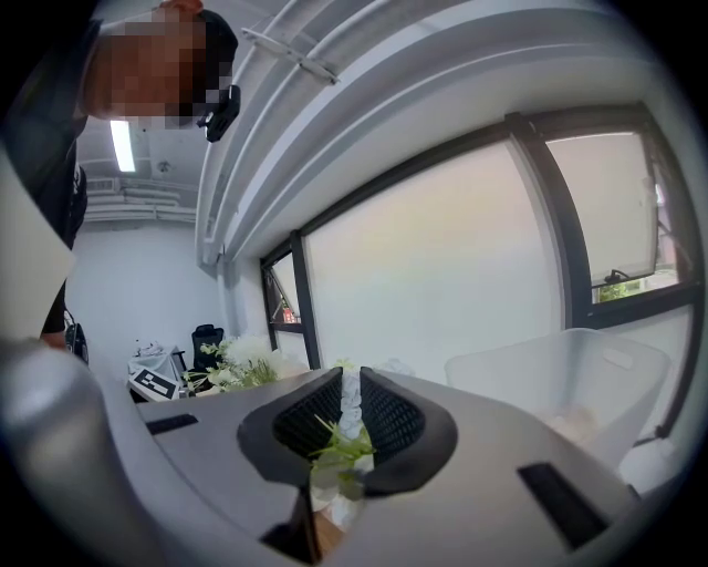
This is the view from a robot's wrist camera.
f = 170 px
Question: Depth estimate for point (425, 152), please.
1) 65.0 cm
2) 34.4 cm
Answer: 1

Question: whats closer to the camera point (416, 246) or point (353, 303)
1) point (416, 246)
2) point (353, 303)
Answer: 1

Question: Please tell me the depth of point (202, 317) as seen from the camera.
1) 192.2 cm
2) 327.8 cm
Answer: 1

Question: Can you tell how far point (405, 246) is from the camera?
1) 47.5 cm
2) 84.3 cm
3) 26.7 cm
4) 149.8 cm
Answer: 2

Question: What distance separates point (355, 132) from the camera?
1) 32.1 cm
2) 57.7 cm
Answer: 2

